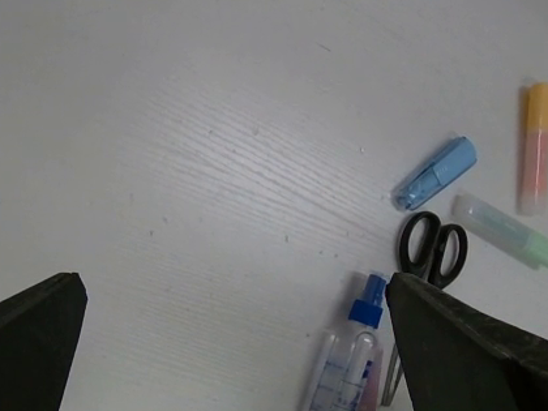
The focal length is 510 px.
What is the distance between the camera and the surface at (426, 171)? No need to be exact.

Roughly 41 cm.

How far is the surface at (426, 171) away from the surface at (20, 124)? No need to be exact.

30 cm or so.

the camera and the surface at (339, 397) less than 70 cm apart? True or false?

True

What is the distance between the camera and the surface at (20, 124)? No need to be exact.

About 30 cm from the camera.

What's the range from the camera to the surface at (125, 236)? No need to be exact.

Estimated at 32 cm.

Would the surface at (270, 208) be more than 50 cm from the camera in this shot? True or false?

False

